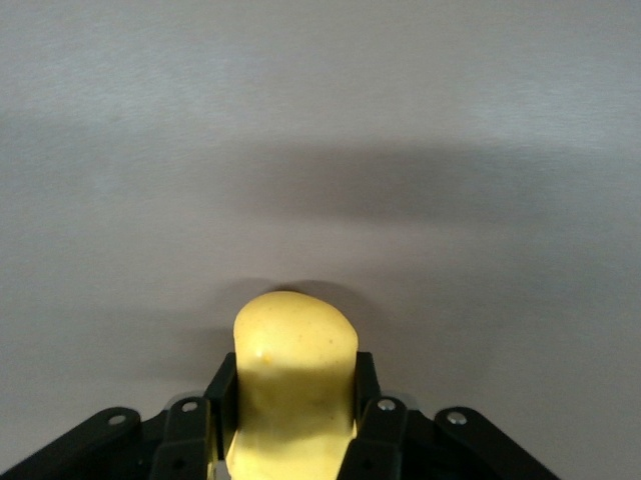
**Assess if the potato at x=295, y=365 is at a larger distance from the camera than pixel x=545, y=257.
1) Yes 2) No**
2

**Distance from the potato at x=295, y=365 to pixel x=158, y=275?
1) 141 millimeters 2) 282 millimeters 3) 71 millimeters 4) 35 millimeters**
3

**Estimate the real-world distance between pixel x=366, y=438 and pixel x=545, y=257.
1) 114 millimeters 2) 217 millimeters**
1

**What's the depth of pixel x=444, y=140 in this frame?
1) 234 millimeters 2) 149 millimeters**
2

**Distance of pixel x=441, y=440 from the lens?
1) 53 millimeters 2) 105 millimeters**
2

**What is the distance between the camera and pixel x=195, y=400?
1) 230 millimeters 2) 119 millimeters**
2

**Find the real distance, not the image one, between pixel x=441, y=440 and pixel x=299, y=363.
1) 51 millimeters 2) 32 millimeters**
1

